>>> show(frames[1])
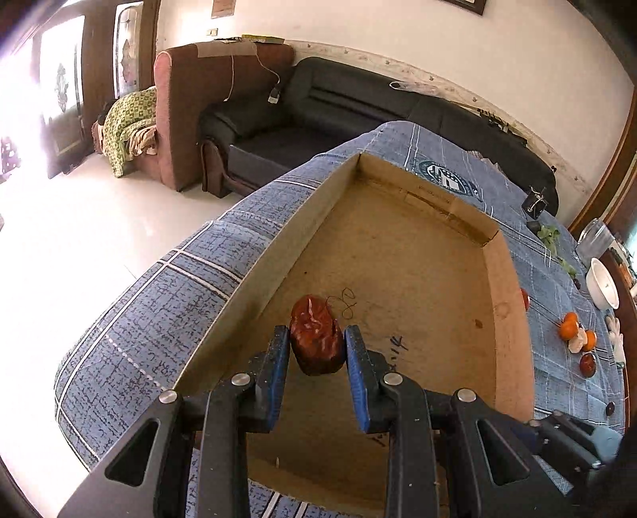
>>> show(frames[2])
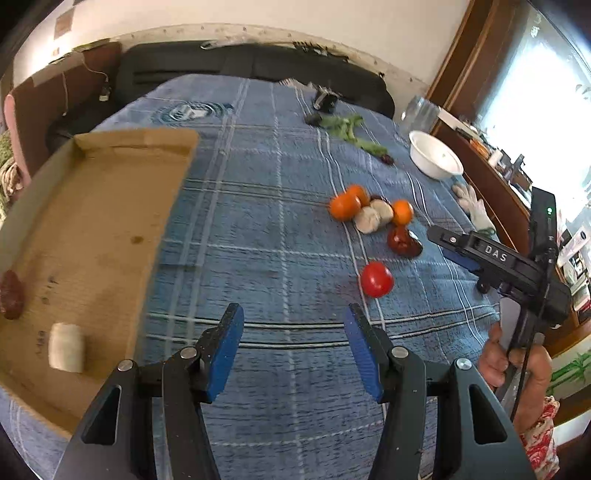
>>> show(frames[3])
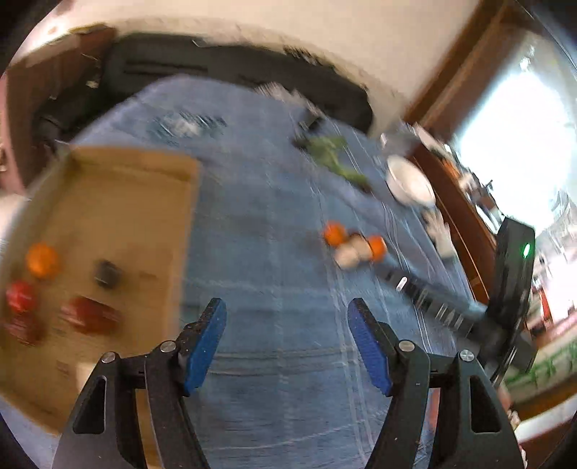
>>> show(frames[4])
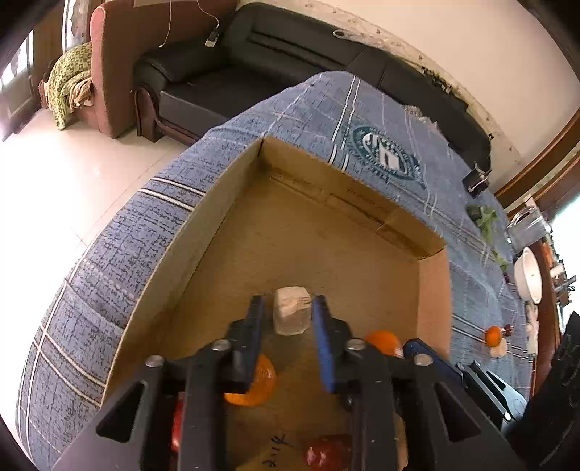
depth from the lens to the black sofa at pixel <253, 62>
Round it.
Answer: I'd estimate 93 cm.
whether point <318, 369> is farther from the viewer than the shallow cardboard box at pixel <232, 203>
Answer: Nope
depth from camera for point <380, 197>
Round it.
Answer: Roughly 17 cm from the viewpoint.
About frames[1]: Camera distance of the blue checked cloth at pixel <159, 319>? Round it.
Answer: Somewhere near 13 cm.
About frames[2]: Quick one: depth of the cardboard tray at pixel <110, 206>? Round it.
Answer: About 17 cm.
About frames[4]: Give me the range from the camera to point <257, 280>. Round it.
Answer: It's roughly 14 cm from the lens.
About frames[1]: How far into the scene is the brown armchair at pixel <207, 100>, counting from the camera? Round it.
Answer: About 100 cm.
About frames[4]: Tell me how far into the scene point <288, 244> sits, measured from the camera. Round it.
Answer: About 16 cm from the camera.
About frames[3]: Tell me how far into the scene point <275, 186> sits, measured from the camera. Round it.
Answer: Roughly 32 cm.
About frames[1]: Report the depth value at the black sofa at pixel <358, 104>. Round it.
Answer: 116 cm from the camera.
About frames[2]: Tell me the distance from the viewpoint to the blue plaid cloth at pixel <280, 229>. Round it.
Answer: I'd say 22 cm.
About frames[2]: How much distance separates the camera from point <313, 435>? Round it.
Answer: Approximately 11 cm.
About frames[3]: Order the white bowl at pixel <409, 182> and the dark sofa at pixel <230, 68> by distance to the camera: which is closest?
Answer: the white bowl
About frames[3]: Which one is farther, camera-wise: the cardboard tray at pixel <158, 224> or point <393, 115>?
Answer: My answer is point <393, 115>.
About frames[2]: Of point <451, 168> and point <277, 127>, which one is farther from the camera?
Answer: point <451, 168>
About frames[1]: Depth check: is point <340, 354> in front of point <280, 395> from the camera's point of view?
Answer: Nope
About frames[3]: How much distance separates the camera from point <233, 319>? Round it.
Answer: Somewhere near 19 cm.
